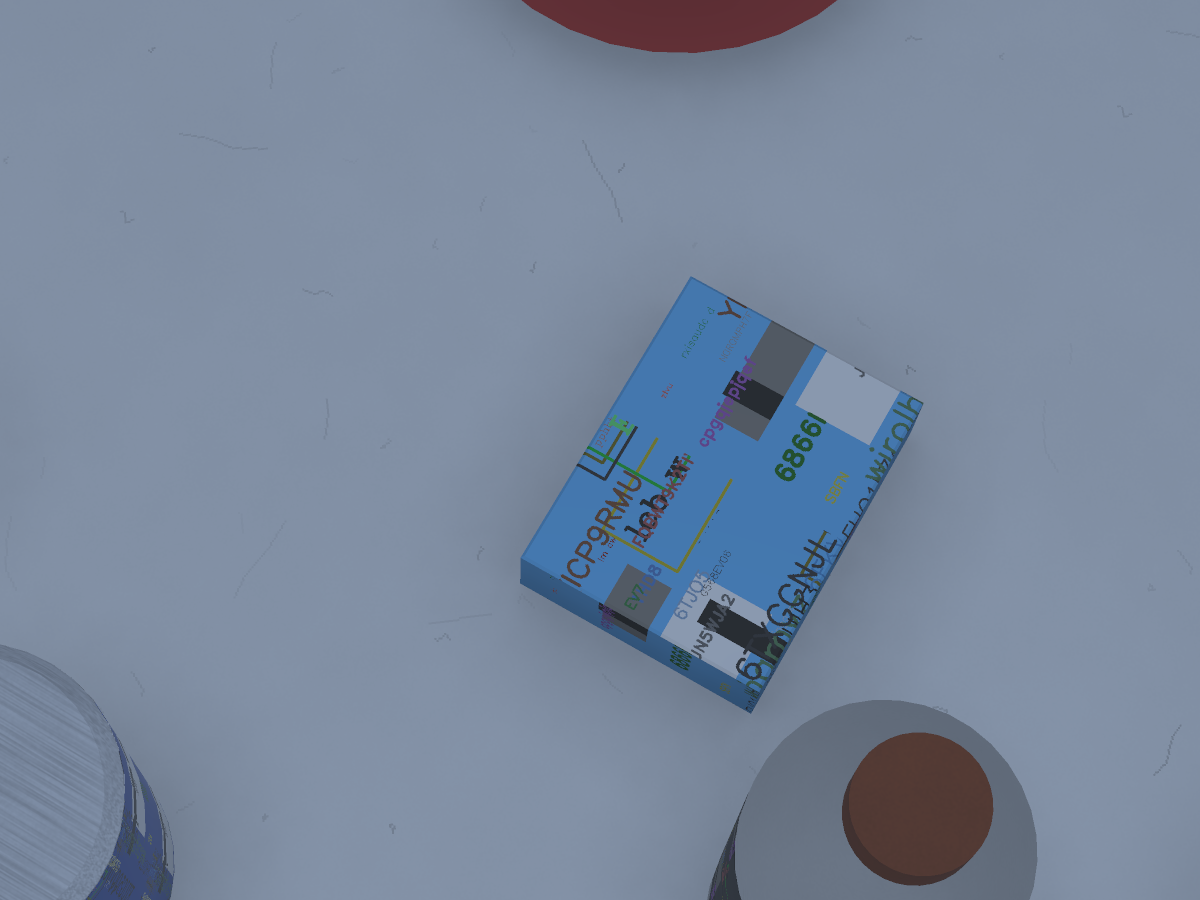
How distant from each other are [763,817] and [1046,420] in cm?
20.8

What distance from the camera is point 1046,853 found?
0.764 m

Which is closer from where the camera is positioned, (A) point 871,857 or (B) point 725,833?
(A) point 871,857

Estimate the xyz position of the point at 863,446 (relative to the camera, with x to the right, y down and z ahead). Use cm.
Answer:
(7.1, -0.1, 76.7)

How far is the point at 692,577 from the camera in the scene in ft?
2.475

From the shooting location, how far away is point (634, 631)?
76.0 cm

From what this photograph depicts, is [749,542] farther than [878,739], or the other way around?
[749,542]

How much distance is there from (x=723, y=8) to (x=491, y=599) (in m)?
0.184

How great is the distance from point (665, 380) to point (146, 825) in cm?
18.5

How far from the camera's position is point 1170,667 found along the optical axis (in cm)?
78.1

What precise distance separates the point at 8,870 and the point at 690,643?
0.193 meters

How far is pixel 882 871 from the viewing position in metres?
0.594

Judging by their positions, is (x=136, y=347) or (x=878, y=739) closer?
(x=878, y=739)

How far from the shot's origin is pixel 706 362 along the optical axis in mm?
772

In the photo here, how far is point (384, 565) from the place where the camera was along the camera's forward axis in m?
0.783

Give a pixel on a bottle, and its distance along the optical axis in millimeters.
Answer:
(881,814), 590 millimeters

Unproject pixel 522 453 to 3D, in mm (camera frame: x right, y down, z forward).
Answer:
(-21, 1, 793)

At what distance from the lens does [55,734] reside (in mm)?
655
